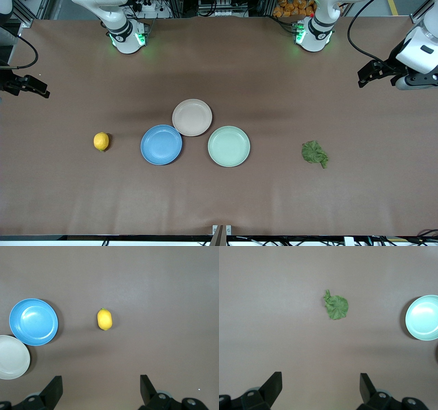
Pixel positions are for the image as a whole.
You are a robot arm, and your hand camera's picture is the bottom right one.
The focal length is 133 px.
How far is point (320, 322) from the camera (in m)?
0.624
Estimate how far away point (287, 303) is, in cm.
61.8
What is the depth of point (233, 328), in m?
0.644
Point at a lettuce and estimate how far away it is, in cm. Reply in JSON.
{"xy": [336, 306], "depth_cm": 59.6}
